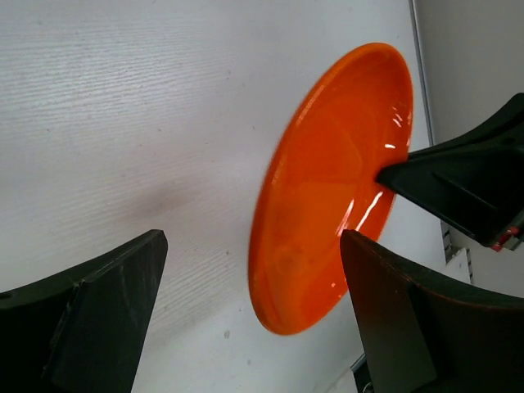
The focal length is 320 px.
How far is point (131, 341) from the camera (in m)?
0.112
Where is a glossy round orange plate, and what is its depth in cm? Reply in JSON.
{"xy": [350, 128], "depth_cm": 16.2}
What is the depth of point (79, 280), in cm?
8.7
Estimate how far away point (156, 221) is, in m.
0.275
